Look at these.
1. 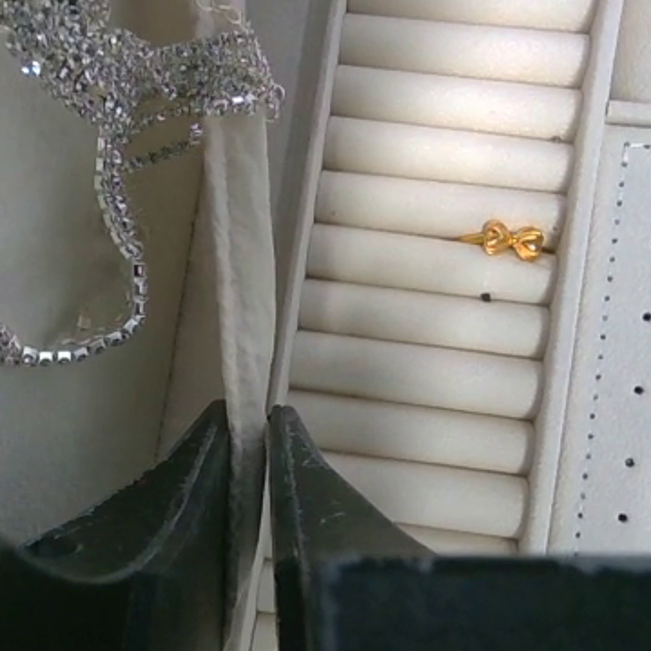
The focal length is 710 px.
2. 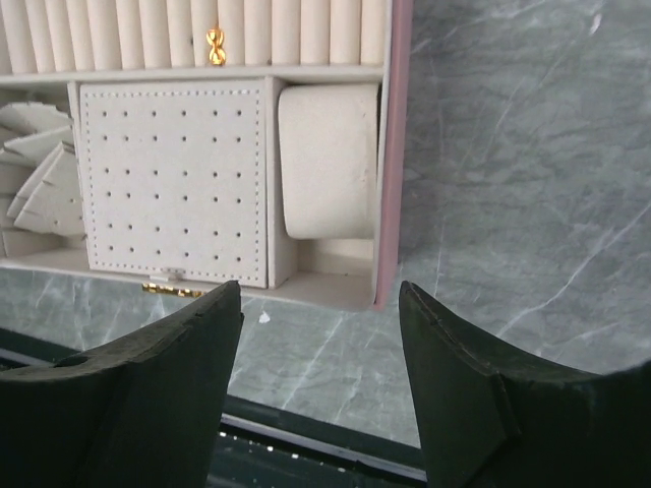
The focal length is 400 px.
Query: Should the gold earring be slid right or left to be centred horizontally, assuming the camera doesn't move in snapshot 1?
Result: Left.
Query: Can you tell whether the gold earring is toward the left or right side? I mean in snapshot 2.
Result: Left.
